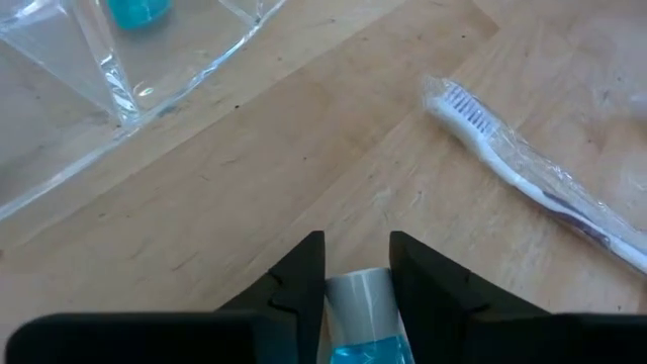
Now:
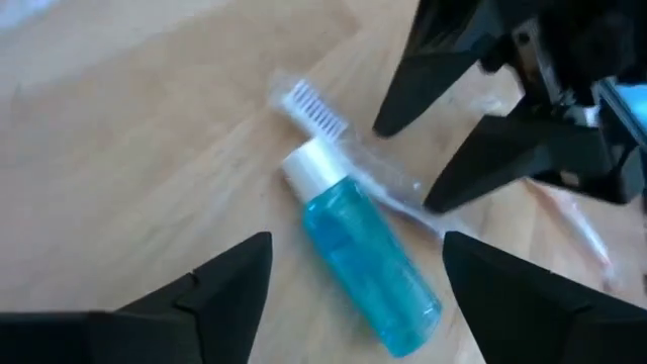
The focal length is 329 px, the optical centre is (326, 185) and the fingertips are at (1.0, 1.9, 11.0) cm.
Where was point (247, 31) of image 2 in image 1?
[394, 43]
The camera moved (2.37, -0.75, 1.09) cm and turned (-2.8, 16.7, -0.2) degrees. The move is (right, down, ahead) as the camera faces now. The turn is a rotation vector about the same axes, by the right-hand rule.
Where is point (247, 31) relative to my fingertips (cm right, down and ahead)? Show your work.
Same point in image 1: (394, 43)
Lens distortion: small
Corrected for the turn = (394, 43) rotated by (2.8, -16.7, 0.2) degrees = (298, 26)
Parallax in x = 298 - 247 = 51 px
Pixels from centre = 298 - 326 = -28 px
Depth = (focal length × move right - pixels from centre × move ahead) / parallax = (329 × 2.37 - (-28) × 1.09) / 51 = (779.73 - (-30.52)) / 51 = 810.25 / 51 = 15.9 cm
Right of the camera = (x - centre x) × depth / focal length = (247 - 326) × 15.9 / 329 = -3.8 cm
Down from the camera = (y - centre y) × depth / focal length = (31 - 185) × 15.9 / 329 = -7.4 cm
From the fingertips = (right, down, depth) - fingertips = (-3.8, -7.4, 15.9) - (1.0, 1.9, 11.0) = (-4.8, -9.3, 4.9) cm
Between the fingers? no
